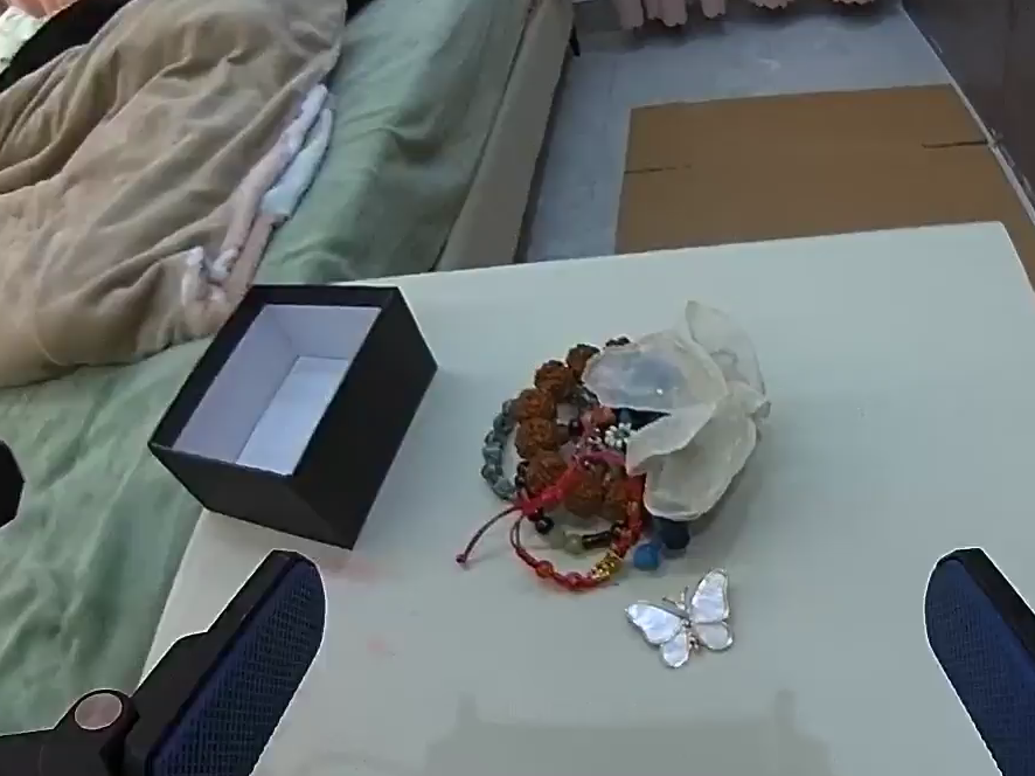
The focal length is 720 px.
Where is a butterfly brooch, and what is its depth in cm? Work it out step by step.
Position in the image: (690, 621)
Opposite edges: (647, 640), (728, 606)
Apparent span = √((728 - 647)² + (640 - 606)²) = 88 px
Actual span ≈ 3.2 cm
Depth = focal length · actual span / apparent span = 720 · 3.2 / 88 = 26.2 cm
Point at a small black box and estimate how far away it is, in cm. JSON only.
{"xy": [289, 425], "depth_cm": 36.2}
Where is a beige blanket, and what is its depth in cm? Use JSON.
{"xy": [81, 226], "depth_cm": 46.5}
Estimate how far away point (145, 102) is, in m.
0.585
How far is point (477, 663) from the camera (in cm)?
26.0
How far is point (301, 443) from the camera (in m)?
0.351
